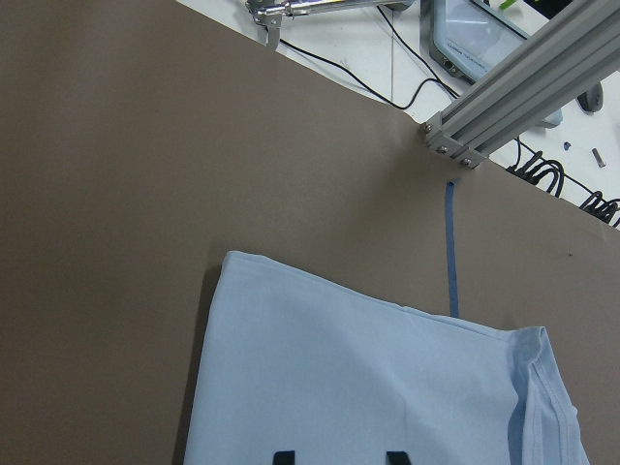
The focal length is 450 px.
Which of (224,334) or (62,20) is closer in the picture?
(224,334)

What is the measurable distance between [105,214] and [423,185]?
0.939 feet

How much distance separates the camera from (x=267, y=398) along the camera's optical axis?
27.9cm

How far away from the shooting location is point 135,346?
0.838 ft

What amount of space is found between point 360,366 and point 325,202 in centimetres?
13.0

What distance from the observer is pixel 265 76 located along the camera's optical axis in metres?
0.388

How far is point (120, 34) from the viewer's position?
0.332 metres

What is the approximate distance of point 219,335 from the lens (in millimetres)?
279

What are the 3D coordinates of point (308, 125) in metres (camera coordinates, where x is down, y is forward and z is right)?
(-0.095, 0.391, -0.002)

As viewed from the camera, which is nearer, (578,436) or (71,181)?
(71,181)

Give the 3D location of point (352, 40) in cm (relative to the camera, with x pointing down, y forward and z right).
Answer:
(-28.0, 64.8, 6.0)

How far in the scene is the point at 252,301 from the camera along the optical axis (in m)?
0.298

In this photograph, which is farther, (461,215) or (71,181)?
(461,215)

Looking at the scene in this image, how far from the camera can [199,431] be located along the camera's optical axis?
253mm

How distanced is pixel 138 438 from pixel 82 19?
284 mm

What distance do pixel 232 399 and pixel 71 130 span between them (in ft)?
0.644

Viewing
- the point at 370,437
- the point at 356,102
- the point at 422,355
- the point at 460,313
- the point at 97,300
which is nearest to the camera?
the point at 97,300

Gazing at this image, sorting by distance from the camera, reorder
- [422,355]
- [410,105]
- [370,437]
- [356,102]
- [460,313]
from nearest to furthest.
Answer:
[370,437], [422,355], [460,313], [356,102], [410,105]

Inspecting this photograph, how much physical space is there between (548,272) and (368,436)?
0.297 metres

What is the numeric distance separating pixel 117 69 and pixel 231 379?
0.228 metres

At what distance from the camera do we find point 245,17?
0.552 m

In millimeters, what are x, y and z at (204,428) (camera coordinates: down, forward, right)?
(110, 255, -60)

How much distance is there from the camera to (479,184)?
48.1cm
